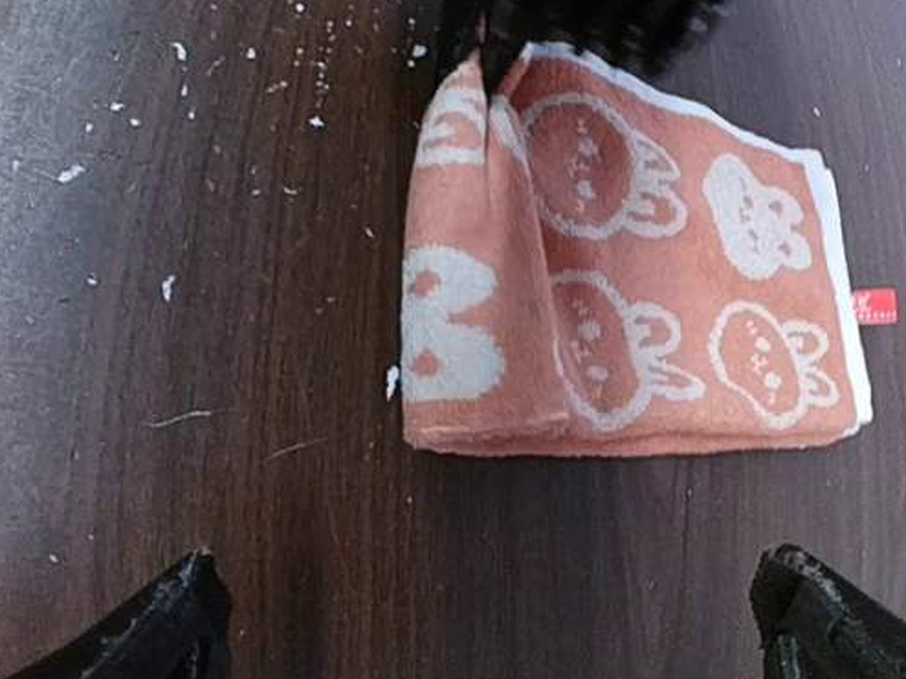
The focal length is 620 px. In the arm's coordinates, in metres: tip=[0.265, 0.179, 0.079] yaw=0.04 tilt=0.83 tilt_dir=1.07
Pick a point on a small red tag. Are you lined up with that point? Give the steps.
Small red tag: at (875, 307)
Spot straight below the gripper: (362, 533)
Offset right in the image ≈ 0.263 m
Offset up in the image ≈ 0.078 m
Image right, in the arm's axes = (cos(yaw), sin(yaw)) = (cos(0.04), sin(0.04)) = (0.999, 0.040)
Image up, in the arm's axes = (-sin(yaw), cos(yaw)) = (-0.040, 0.999)
Move = offset right · image right + offset up · image up = 0.263 · (0.999, 0.040) + 0.078 · (-0.040, 0.999) = (0.260, 0.088) m
Target = tip + move = (0.265, 0.179) + (0.260, 0.088) = (0.525, 0.267) m
Distance to move = √(0.260² + 0.088²) = 0.274 m
Lined up (within 0.02 m)? 0.274 ≥ 0.02, so no
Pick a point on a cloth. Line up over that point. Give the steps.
Cloth: at (628, 283)
Spot straight below the gripper: (362, 533)
Offset right in the image ≈ 0.079 m
Offset up in the image ≈ 0.072 m
Image right, in the arm's axes = (cos(yaw), sin(yaw)) = (cos(0.04), sin(0.04)) = (0.999, 0.040)
Image up, in the arm's axes = (-sin(yaw), cos(yaw)) = (-0.040, 0.999)
Move = offset right · image right + offset up · image up = 0.079 · (0.999, 0.040) + 0.072 · (-0.040, 0.999) = (0.076, 0.075) m
Target = tip + move = (0.265, 0.179) + (0.076, 0.075) = (0.341, 0.254) m
Distance to move = √(0.076² + 0.075²) = 0.107 m
Lined up to begin with (within 0.02 m)? 0.107 ≥ 0.02, so no
